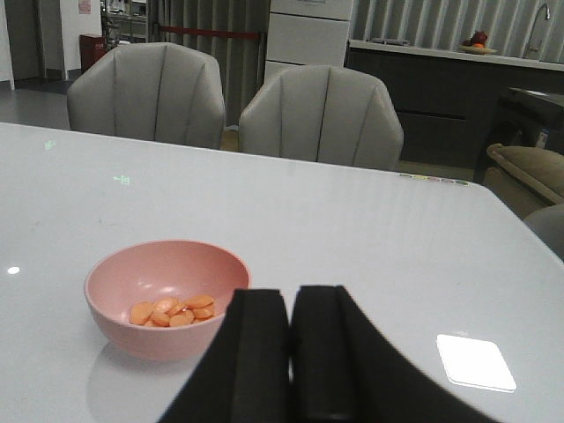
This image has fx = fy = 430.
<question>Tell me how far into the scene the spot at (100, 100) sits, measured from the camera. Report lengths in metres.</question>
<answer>1.326 m</answer>
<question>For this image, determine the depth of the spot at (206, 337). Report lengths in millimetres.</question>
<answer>329 mm</answer>
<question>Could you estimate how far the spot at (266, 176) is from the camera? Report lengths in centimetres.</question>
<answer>80.6 cm</answer>
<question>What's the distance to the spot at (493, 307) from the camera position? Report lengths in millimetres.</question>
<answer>485 mm</answer>
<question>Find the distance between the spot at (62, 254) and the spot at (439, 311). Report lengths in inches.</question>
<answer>16.5 in</answer>
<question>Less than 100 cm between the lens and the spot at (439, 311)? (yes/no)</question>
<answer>yes</answer>
